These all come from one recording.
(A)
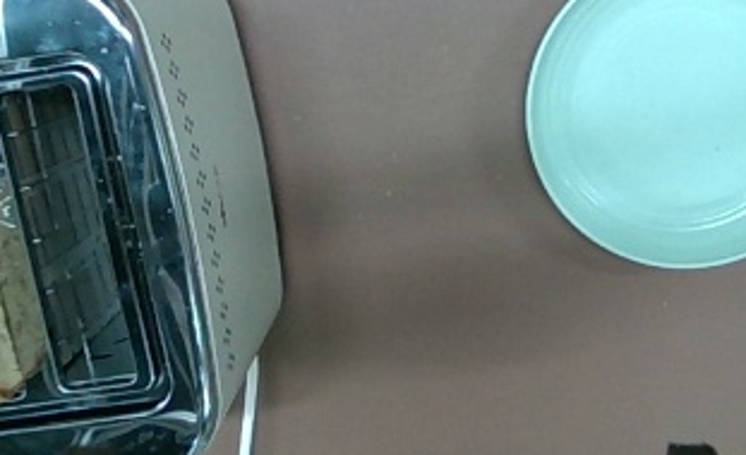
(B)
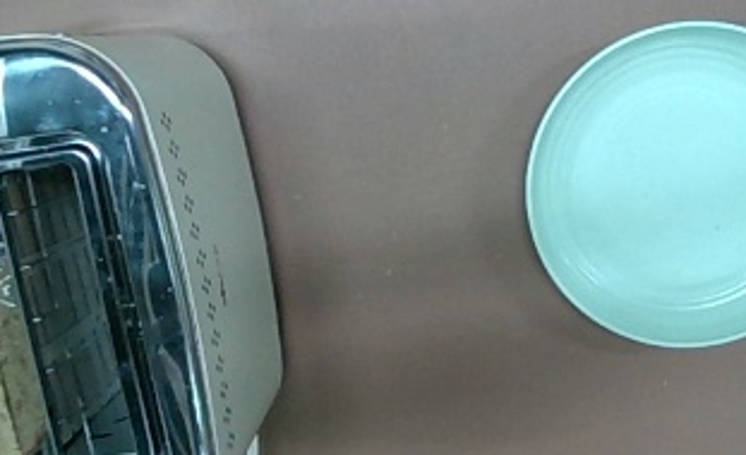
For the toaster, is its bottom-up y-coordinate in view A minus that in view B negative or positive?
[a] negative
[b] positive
[b]

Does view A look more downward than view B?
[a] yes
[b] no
[a]

